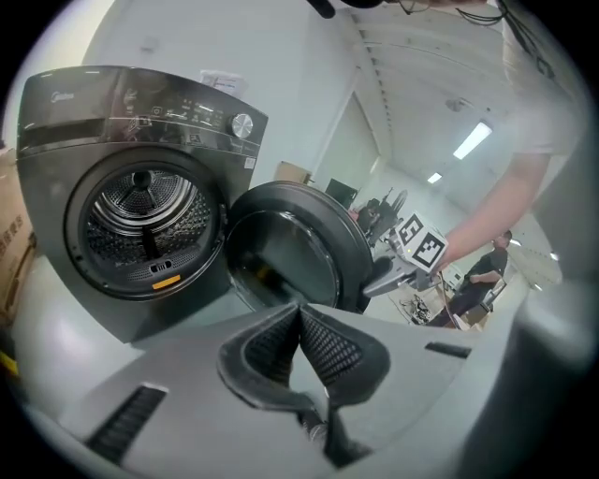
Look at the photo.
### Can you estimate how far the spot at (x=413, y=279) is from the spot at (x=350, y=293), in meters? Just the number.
0.136

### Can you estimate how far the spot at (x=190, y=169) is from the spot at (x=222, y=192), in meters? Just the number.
0.123

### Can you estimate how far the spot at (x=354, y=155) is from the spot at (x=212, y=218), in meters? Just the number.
3.580

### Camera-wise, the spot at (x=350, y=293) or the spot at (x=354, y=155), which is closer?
spot at (x=350, y=293)

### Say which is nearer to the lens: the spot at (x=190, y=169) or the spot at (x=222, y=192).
spot at (x=190, y=169)

